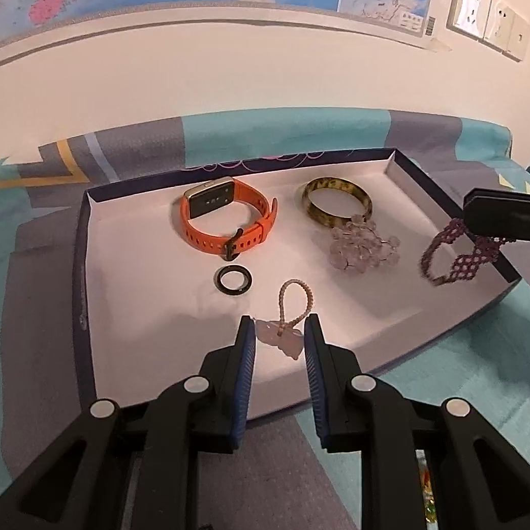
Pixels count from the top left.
First claim: the orange watch is closer to the camera than the pale pink charm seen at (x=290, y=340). Second claim: the pale pink charm is closer to the camera than the orange watch. Which should be rejected, the first claim or the second claim? Answer: the first claim
Cropping slivers off the image's lower edge, which object is lost sooner, the orange watch or the pale pink charm? Answer: the pale pink charm
If the rule is 'grab the pale pink charm unless it is farther from the camera than the orange watch', should the pale pink charm be grabbed? Answer: yes
